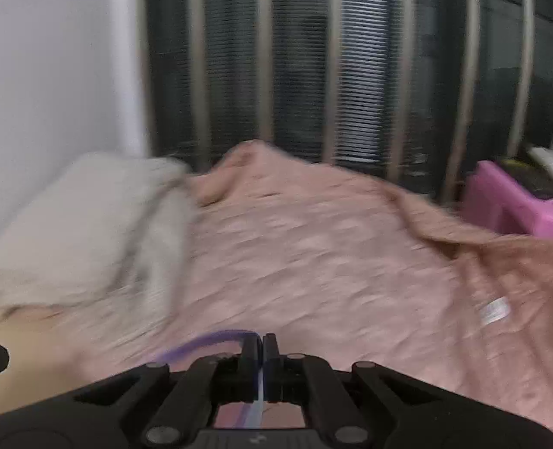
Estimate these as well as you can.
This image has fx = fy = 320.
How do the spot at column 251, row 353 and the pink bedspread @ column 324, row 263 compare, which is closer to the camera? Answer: spot at column 251, row 353
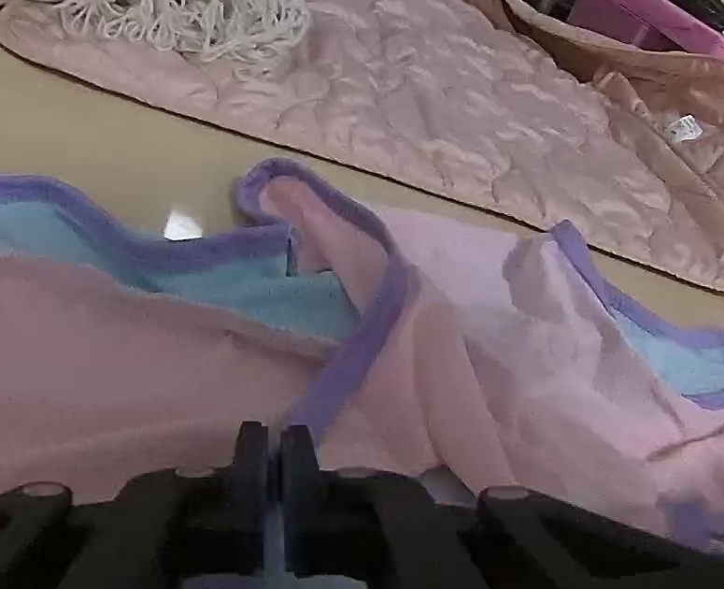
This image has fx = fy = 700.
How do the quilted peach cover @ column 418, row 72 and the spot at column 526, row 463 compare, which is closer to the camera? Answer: spot at column 526, row 463
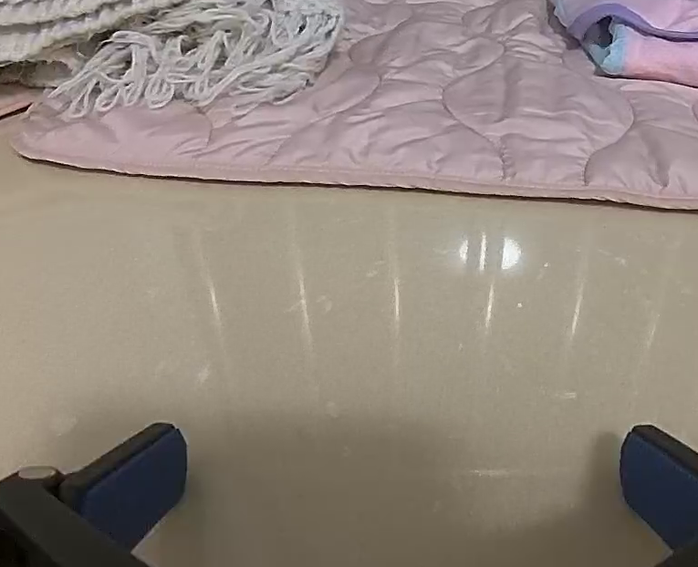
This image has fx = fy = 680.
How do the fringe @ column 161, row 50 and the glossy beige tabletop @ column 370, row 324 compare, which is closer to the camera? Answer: glossy beige tabletop
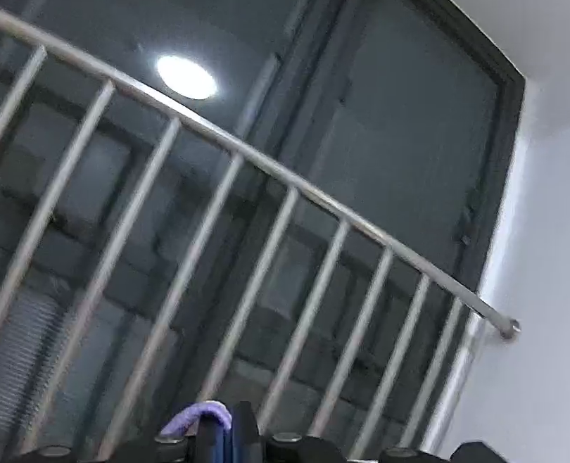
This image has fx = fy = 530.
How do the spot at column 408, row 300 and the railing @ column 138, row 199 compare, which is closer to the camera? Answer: railing @ column 138, row 199
